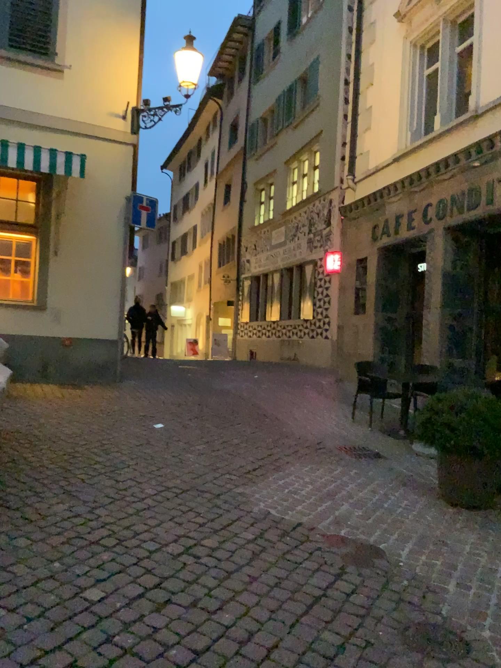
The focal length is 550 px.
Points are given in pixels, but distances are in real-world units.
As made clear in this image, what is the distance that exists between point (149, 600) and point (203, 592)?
10.6 inches

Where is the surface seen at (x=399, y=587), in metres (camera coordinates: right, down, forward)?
(0.79, 1.37, 2.92)

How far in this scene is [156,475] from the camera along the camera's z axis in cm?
430

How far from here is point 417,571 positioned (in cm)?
311

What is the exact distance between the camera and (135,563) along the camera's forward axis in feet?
9.36

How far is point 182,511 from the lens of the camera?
3619 mm

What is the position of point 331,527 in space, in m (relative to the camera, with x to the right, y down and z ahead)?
(0.54, 1.31, 3.63)

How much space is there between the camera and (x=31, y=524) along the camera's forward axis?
125 inches

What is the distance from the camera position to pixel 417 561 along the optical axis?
3.24 m

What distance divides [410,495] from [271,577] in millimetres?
1928

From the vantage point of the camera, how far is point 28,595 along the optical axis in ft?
8.05

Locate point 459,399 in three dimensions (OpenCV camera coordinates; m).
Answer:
(1.67, 0.58, 4.40)

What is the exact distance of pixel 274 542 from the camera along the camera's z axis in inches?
130

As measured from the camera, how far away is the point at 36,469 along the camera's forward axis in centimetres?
410
